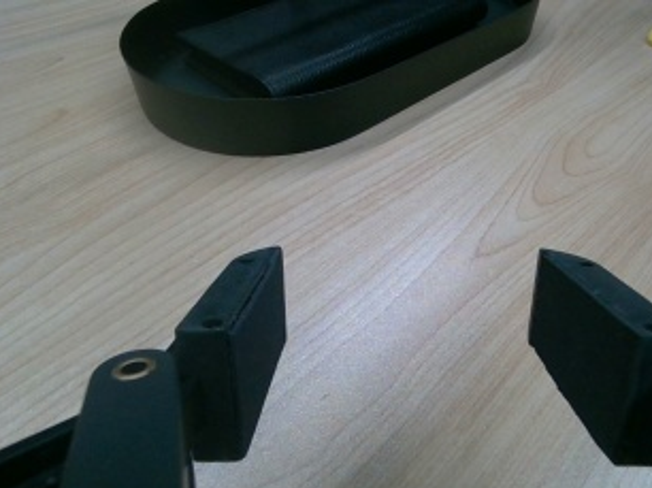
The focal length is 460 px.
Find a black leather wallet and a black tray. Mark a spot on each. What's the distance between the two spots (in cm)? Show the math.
Black leather wallet: pixel (292, 47), depth ≈ 25.6 cm
Black tray: pixel (231, 124), depth ≈ 21.4 cm
Gap in the image plane ≈ 5.9 cm
Depth gap = 25.6 − 21.4 = 4.2 cm
Total distance = √(gap in the image plane² + depth gap²) = √(5.9² + 4.2²) = 7.2 cm
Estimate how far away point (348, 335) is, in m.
0.162
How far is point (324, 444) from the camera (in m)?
0.136
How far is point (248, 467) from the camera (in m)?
0.131
